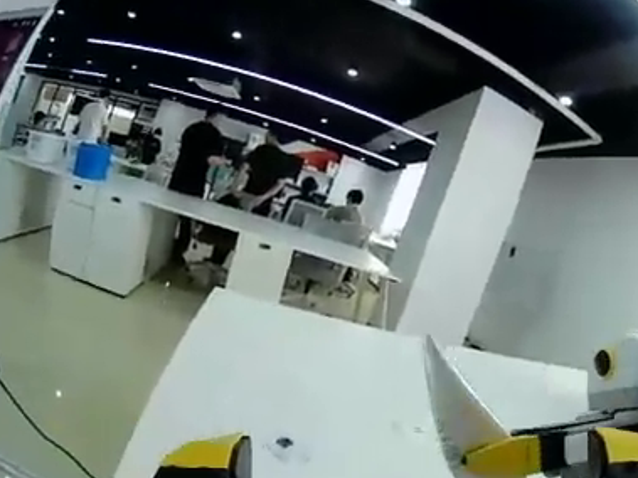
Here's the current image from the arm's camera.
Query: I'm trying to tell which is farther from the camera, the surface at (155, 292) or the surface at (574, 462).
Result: the surface at (155, 292)
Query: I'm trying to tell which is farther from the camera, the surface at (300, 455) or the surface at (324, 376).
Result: the surface at (324, 376)
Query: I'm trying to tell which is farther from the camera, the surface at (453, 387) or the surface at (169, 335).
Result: the surface at (169, 335)
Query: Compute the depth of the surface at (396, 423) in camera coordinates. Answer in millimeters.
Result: 600 mm
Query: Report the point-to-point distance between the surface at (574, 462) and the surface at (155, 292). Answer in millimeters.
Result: 2977 mm
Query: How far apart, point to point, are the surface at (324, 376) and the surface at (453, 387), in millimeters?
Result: 573 mm
